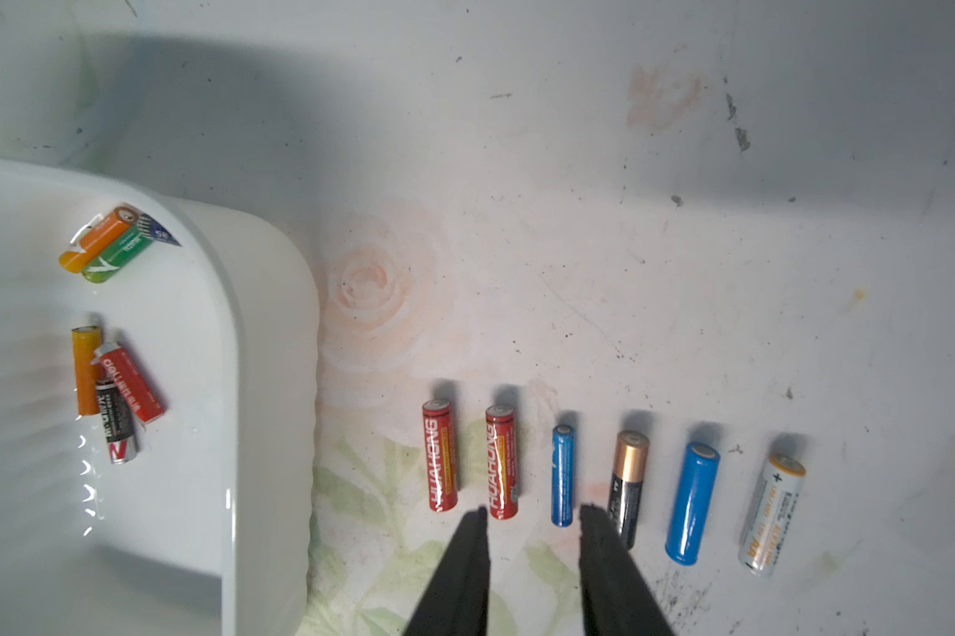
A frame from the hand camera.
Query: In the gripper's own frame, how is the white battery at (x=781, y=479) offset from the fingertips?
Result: right: 0.107 m, down: 0.058 m, forward: 0.060 m
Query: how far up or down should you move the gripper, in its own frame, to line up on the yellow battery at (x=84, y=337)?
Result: down: 0.030 m
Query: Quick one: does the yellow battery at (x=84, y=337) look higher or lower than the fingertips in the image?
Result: higher
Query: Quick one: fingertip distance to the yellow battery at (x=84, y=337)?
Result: about 0.252 m
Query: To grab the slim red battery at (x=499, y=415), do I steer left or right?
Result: left
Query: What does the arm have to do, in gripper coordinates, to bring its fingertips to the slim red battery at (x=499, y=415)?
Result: left: 0.010 m, down: 0.045 m, forward: 0.080 m
